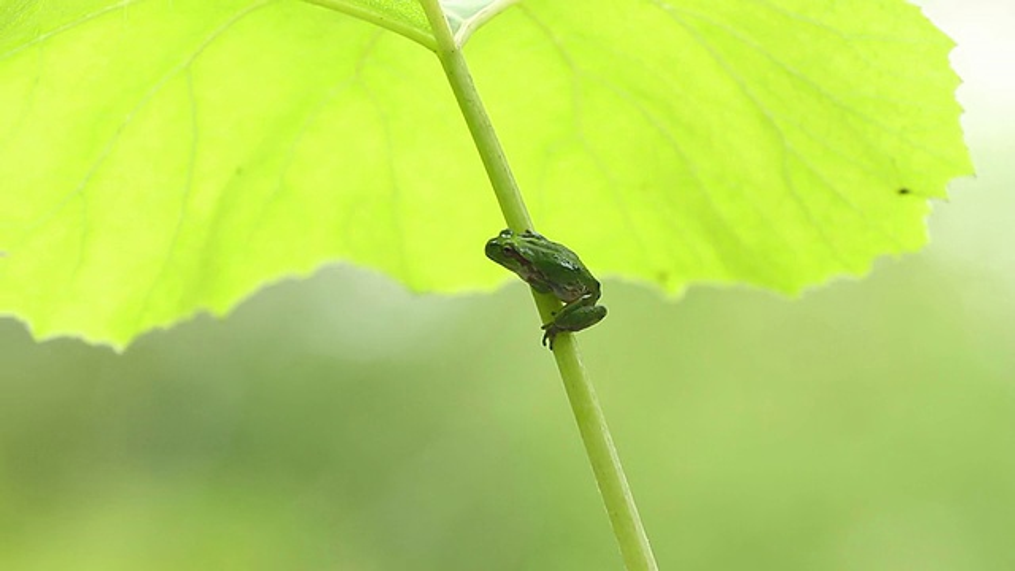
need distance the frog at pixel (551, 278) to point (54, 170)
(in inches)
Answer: 5.1 in
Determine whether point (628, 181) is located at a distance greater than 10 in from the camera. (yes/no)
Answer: yes
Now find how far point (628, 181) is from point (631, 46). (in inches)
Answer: 1.8 in
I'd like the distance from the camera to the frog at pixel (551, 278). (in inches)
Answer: 15.6 in
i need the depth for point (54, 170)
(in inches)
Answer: 17.4 in
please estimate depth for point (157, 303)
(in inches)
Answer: 19.8 in
